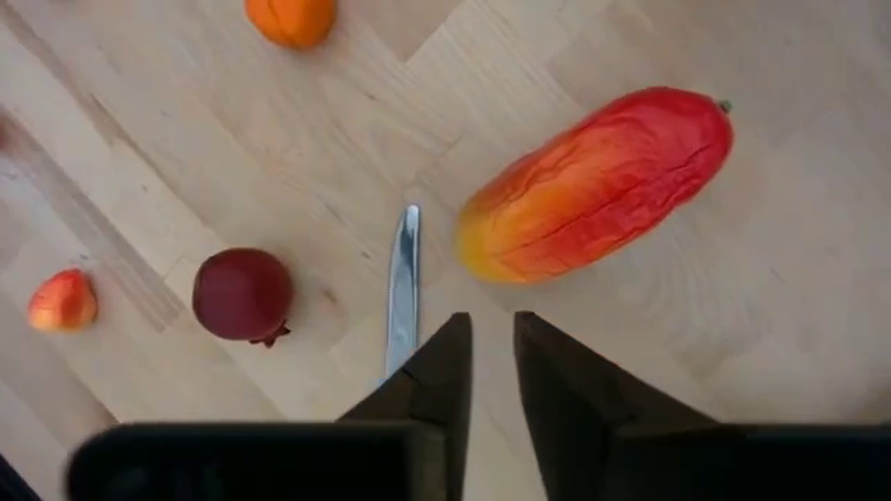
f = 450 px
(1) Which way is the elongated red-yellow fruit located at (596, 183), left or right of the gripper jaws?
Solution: Right
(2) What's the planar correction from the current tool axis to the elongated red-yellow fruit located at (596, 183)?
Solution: Right by 4.4 cm, up by 2.2 cm
